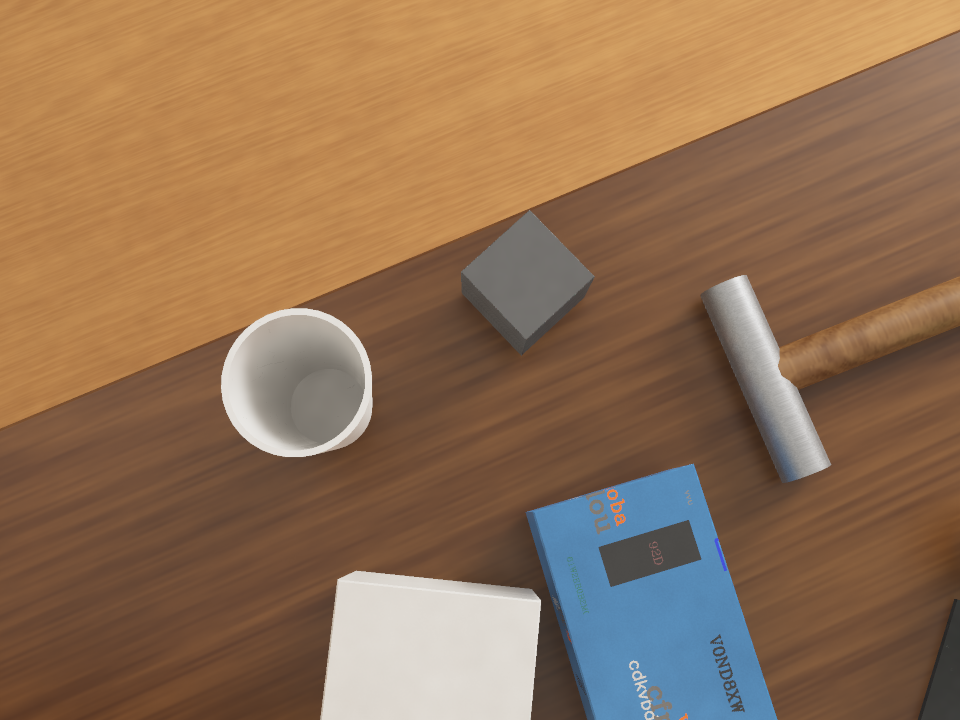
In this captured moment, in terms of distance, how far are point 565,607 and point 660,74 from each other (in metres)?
1.070

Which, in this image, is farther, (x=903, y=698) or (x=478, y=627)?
(x=903, y=698)

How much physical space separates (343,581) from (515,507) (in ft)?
0.379

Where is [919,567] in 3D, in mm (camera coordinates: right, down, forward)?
(236, 111, 517)

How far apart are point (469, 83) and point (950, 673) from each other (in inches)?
41.33

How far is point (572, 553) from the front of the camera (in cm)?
45.5

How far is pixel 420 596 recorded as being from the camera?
441 millimetres

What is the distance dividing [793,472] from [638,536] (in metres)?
0.102

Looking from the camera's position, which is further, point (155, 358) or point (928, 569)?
point (155, 358)

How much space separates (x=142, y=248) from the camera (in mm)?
1316

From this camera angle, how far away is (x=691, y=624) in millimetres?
450

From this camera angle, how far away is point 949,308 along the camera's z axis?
1.686 ft

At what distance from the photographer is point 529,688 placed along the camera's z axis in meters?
0.435

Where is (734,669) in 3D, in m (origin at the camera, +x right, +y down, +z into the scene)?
(0.118, 0.143, 0.447)

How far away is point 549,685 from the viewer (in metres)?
0.506

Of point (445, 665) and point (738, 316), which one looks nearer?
point (445, 665)

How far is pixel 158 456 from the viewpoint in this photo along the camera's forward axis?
1.717 ft
